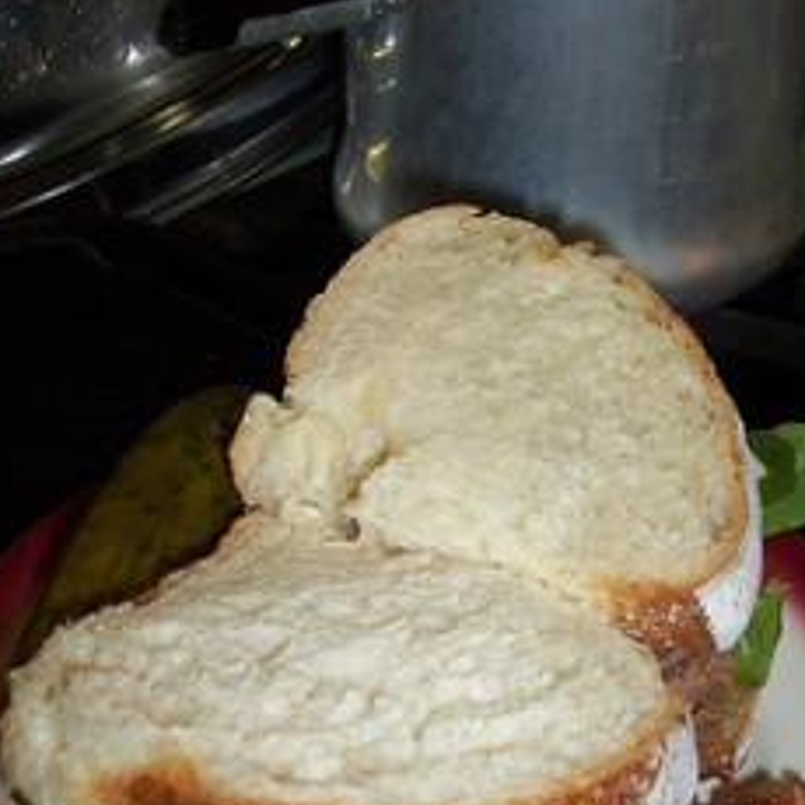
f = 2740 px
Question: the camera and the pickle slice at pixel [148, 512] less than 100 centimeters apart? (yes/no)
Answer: Yes.

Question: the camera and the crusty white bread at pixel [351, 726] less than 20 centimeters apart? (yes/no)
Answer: No.

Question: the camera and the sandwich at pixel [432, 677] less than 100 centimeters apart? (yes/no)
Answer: Yes.

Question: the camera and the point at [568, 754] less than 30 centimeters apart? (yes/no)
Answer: No.

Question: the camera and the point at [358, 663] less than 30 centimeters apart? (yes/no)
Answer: No.

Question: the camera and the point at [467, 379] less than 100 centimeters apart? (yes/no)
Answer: Yes.

